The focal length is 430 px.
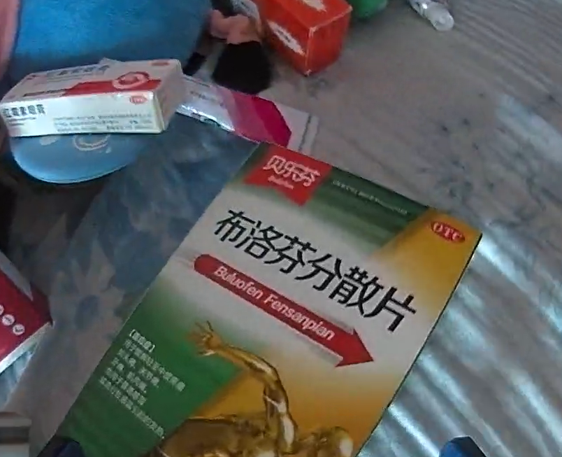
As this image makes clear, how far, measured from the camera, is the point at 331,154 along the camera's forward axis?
15.6 cm

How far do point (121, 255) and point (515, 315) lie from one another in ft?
0.45

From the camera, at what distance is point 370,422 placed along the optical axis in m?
0.09

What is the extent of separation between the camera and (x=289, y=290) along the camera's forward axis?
0.11 m

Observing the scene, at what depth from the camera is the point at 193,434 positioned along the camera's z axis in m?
0.10

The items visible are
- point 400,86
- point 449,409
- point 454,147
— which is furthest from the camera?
point 400,86

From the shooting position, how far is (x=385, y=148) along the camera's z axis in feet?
0.50

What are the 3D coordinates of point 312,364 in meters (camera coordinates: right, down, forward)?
(0.008, 0.032, 0.100)

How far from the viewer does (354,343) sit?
0.10 metres

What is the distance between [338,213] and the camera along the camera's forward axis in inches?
4.68

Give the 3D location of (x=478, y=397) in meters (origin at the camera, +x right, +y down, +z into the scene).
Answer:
(0.055, 0.043, 0.103)

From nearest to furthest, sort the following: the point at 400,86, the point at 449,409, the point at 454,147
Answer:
the point at 449,409, the point at 454,147, the point at 400,86

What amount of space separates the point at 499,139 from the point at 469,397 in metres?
0.09

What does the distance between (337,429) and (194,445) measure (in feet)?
0.12

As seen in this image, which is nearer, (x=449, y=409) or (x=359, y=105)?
(x=449, y=409)

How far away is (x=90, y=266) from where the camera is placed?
0.16 m

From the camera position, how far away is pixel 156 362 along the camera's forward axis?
10.8 cm

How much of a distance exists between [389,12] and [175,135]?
0.12 m

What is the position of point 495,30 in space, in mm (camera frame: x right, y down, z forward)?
(100, -98, 173)

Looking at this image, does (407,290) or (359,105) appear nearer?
(407,290)

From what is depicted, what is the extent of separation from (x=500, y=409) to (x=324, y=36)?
14.8 cm

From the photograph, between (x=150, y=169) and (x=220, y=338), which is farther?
(x=150, y=169)
